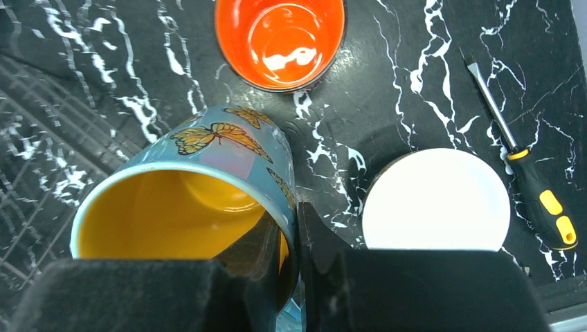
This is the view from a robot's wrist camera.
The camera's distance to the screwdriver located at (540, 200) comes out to 26.8 centimeters.
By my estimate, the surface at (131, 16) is 27.5 centimeters from the camera.
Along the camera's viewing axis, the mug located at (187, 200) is 17.6 centimeters out.
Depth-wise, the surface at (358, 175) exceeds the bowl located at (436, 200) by 6.0 centimeters.
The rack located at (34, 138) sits 30.2 centimeters from the camera.
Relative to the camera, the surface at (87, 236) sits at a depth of 11.3 centimeters.
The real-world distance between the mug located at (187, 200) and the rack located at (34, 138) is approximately 24.2 centimeters.
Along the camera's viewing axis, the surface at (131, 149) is 30.0 centimeters out.
